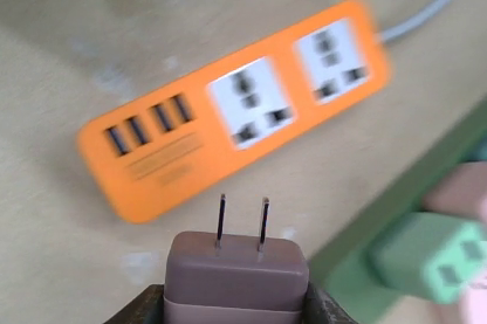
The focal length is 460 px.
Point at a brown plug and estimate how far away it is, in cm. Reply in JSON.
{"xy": [234, 312], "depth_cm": 12.4}
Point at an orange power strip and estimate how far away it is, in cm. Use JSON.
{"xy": [232, 108], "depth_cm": 21.0}
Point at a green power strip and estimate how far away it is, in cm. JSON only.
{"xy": [349, 266], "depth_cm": 24.8}
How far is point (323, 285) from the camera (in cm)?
24.5
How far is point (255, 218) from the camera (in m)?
0.254
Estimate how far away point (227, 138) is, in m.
0.210
